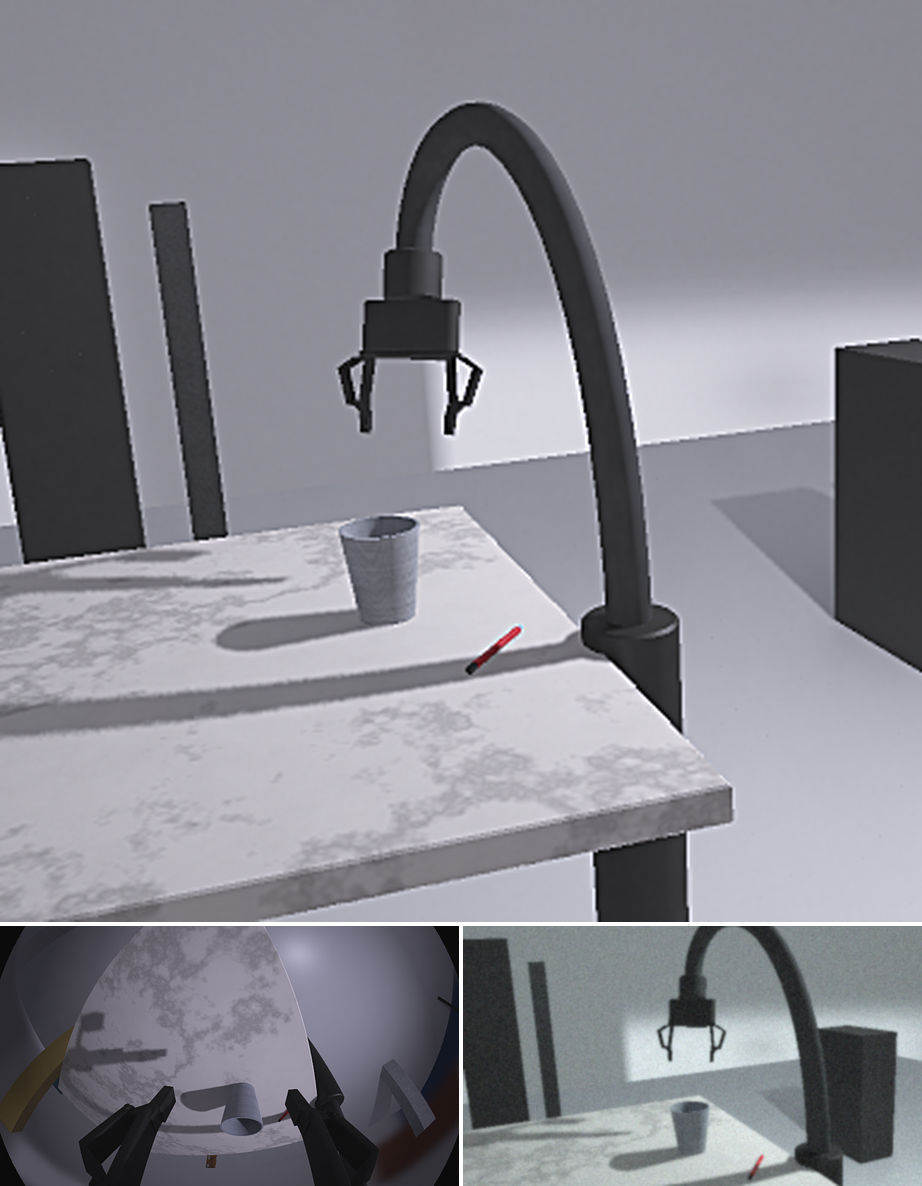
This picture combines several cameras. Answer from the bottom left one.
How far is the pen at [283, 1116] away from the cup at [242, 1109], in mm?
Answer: The distance is about 202 mm.
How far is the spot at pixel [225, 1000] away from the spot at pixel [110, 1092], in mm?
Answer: The distance is about 513 mm.
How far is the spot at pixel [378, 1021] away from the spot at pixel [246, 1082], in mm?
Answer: The distance is about 1797 mm.
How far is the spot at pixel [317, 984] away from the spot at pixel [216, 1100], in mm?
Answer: The distance is about 1168 mm.
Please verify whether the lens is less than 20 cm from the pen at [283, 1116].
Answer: nope
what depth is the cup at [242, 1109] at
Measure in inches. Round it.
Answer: 10 in from the camera.
